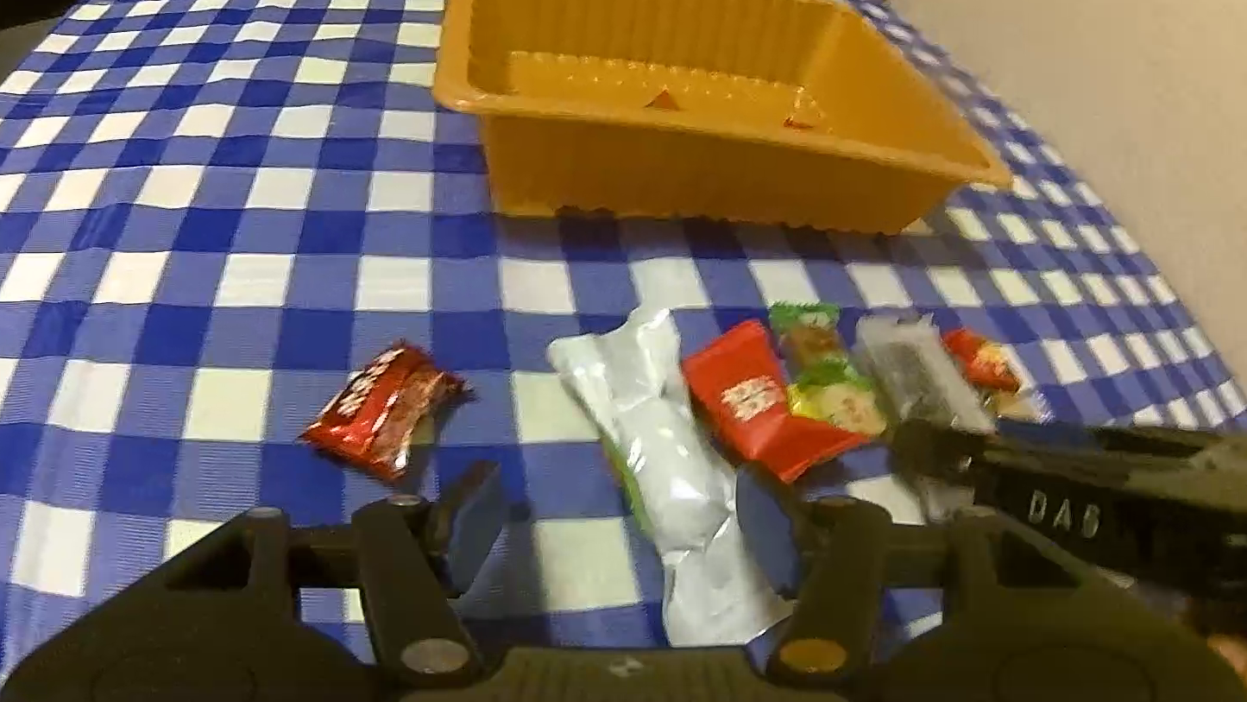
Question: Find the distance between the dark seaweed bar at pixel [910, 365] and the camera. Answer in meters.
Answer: 0.234 m

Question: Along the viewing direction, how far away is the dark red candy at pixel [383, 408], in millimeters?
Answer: 179 mm

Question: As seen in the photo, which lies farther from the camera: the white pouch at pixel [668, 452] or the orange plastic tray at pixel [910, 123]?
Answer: the orange plastic tray

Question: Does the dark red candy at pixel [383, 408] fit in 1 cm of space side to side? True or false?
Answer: false

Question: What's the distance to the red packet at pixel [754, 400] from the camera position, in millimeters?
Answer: 197 mm

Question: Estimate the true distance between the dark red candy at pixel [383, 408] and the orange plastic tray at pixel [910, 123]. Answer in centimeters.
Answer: 31.6 cm

